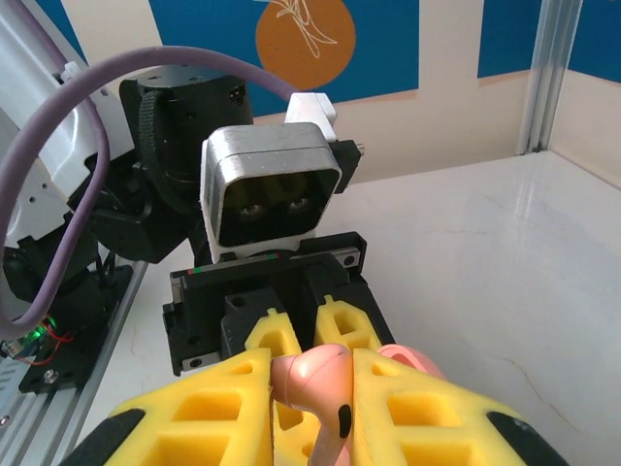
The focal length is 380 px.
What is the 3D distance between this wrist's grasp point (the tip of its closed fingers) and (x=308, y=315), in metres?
0.07

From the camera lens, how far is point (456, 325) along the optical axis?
391 millimetres

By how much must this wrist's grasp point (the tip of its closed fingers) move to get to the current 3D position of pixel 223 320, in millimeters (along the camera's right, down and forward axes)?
(-33, -1, 48)

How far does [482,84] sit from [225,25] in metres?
0.45

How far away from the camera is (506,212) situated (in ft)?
1.78

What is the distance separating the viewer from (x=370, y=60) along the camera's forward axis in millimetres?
636

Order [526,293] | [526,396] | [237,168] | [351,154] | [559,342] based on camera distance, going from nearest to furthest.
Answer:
[237,168] < [351,154] < [526,396] < [559,342] < [526,293]

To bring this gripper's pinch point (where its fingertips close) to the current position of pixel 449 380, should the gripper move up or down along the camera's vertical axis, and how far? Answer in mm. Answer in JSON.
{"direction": "down", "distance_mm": 99}

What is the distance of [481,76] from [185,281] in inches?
27.29

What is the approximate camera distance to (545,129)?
28.12 inches

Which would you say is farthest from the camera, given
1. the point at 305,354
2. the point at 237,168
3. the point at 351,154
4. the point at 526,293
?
the point at 526,293

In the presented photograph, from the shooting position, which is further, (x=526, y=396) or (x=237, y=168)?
(x=526, y=396)

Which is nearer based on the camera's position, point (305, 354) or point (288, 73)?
point (305, 354)

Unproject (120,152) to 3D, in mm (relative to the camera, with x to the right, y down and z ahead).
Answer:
(-125, -53, 253)

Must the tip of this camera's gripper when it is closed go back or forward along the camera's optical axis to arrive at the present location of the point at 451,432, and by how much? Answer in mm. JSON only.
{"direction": "back", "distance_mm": 36}

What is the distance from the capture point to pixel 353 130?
701 mm

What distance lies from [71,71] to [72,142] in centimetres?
4.4

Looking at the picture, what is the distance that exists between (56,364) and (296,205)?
0.41 meters

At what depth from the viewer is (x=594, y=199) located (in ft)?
1.78

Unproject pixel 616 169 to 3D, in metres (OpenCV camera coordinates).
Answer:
(0.475, -0.098, 0.582)

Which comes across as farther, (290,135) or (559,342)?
(559,342)

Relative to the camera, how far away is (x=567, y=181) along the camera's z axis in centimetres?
59.2

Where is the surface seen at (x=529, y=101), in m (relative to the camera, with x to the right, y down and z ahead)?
(0.409, -0.243, 0.699)

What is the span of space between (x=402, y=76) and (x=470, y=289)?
1.328 feet

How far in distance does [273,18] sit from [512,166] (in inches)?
18.36

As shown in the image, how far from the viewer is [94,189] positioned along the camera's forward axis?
9.24 inches

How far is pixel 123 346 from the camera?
43.2 centimetres
